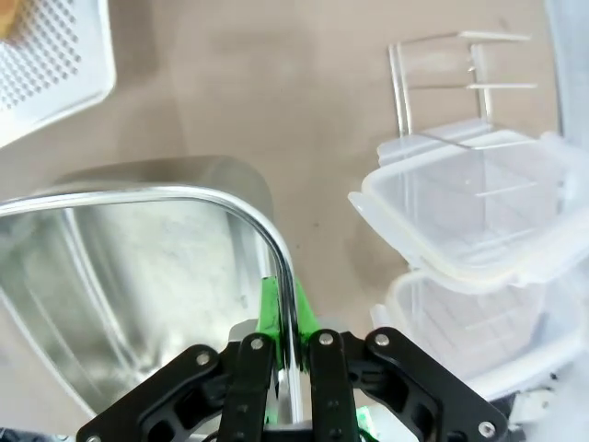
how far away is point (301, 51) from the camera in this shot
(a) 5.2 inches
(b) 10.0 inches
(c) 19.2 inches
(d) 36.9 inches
(b)

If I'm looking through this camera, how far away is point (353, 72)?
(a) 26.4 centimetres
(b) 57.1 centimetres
(a)

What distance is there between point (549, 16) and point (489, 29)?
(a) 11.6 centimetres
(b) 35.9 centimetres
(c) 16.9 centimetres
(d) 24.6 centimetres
(a)

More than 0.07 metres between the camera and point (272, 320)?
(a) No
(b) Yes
(b)

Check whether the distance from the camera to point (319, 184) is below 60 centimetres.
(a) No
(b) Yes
(b)

